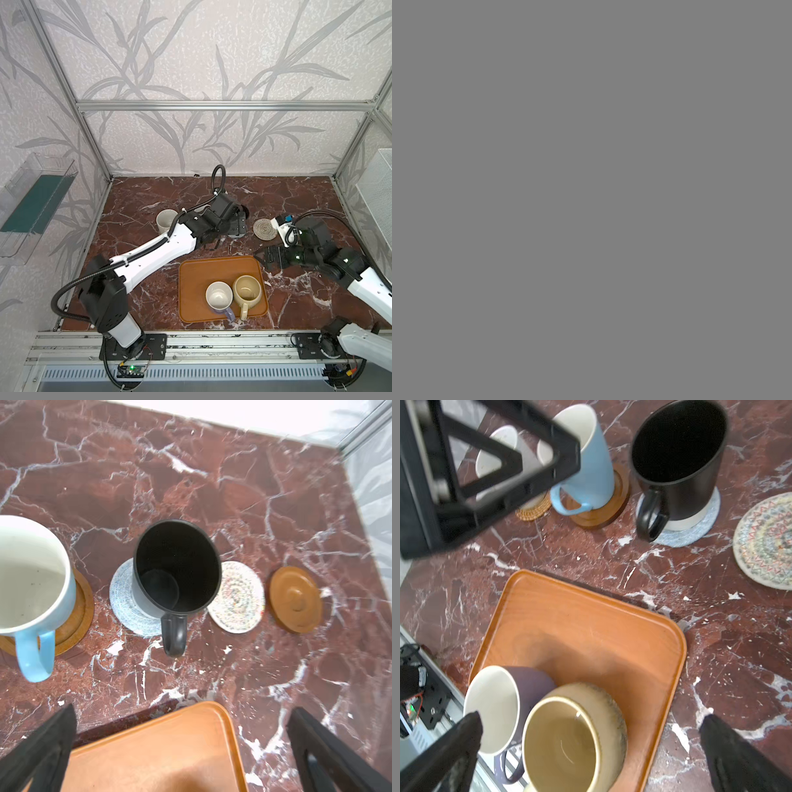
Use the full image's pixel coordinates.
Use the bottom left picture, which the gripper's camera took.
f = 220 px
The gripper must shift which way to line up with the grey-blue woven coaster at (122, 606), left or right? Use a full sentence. For alignment with the grey-blue woven coaster at (122, 606), the direction of travel is left.
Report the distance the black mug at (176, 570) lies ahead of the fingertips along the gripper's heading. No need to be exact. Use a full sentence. The fingertips would draw even with the black mug at (176, 570) after a forward move of 0.21 meters.
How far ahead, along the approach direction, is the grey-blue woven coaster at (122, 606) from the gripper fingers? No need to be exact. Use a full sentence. Along the gripper's pointing direction, the grey-blue woven coaster at (122, 606) lies ahead of the fingertips by 0.19 meters.
